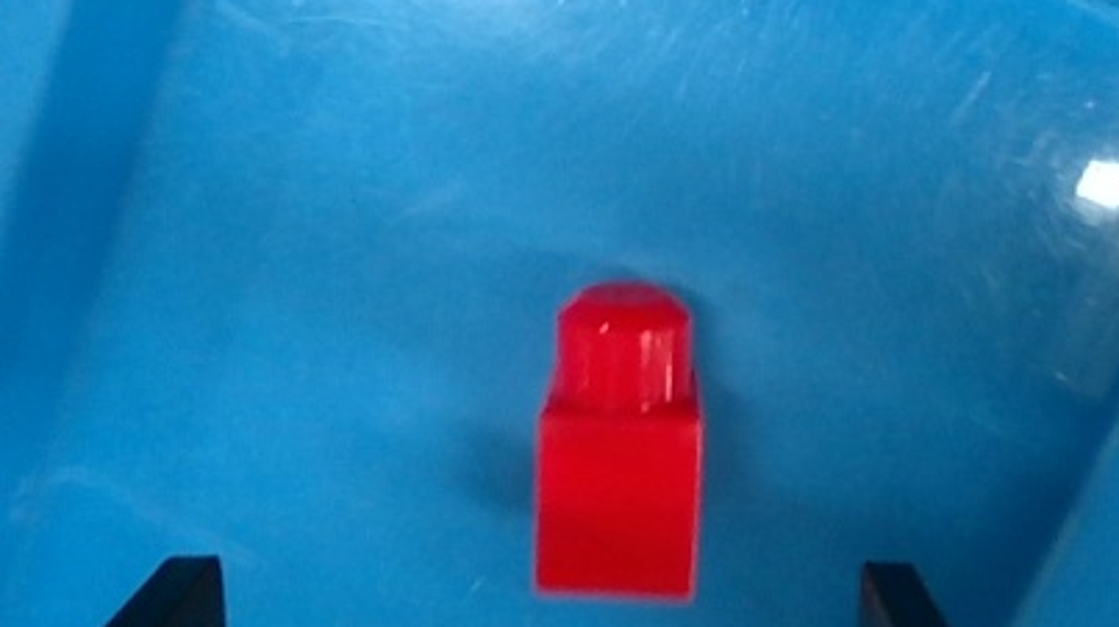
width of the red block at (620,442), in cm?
3.1 centimeters
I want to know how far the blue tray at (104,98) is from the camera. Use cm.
21.4 centimeters
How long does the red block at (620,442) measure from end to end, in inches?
2.4 inches
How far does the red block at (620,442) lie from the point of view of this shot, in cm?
20.2 centimeters
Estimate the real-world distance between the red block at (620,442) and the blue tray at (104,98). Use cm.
12.3 centimeters
